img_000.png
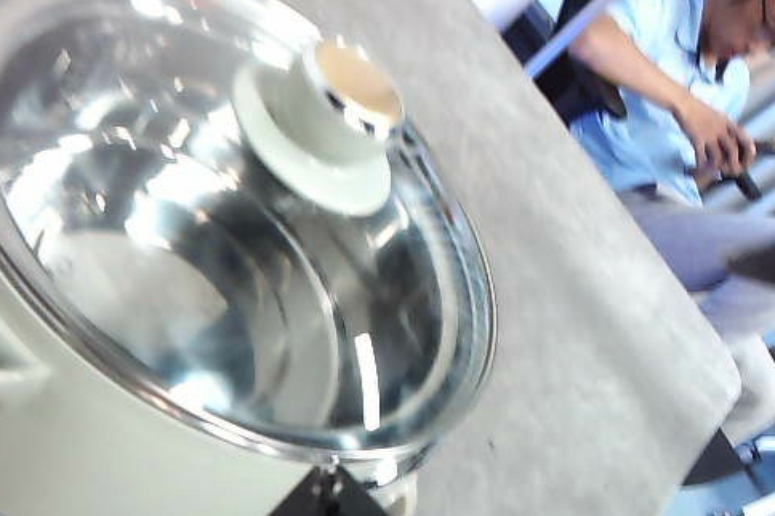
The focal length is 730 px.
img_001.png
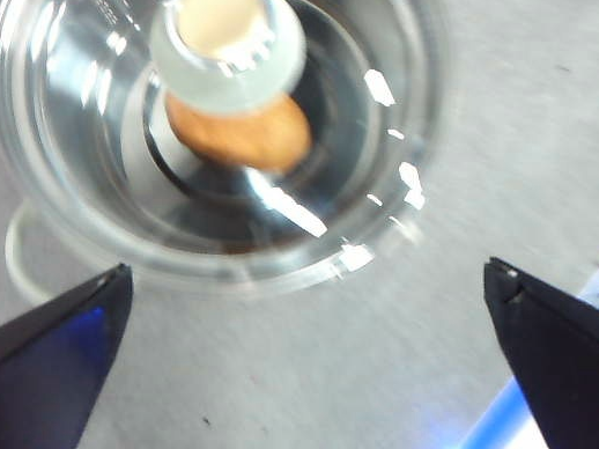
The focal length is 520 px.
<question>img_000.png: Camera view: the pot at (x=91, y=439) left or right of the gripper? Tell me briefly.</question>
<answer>Looks like left.</answer>
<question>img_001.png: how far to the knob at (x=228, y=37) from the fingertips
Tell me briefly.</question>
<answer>About 13.0 centimetres.</answer>
